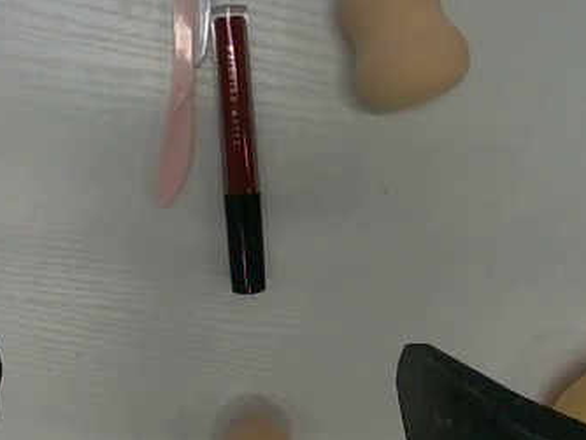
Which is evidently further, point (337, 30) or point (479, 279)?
point (479, 279)

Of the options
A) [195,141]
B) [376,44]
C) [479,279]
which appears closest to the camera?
[376,44]

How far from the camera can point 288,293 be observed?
0.268 metres

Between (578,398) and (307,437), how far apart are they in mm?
106

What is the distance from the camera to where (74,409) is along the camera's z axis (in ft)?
0.864

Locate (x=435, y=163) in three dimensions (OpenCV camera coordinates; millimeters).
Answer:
(53, -21, 268)

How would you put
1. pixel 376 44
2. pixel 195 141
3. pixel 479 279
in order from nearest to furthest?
pixel 376 44 → pixel 195 141 → pixel 479 279

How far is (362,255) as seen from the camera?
26.9 centimetres

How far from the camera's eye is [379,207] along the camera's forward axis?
0.877ft

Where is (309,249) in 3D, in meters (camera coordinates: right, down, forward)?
(0.006, 0.012, 0.266)

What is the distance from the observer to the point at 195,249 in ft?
0.852

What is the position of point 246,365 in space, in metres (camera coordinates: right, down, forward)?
(-0.019, 0.058, 0.270)

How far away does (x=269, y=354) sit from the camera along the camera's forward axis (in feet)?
0.889

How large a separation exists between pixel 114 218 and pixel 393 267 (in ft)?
0.358

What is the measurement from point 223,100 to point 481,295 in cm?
12.7

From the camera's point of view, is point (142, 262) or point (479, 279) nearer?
point (142, 262)

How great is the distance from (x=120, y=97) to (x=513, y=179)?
0.151 meters

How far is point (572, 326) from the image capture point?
287 millimetres

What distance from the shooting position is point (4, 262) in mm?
250

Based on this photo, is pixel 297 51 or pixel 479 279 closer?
pixel 297 51

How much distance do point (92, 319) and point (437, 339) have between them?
0.138m

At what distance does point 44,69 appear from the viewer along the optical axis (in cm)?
24.1

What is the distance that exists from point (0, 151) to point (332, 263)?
0.131 metres
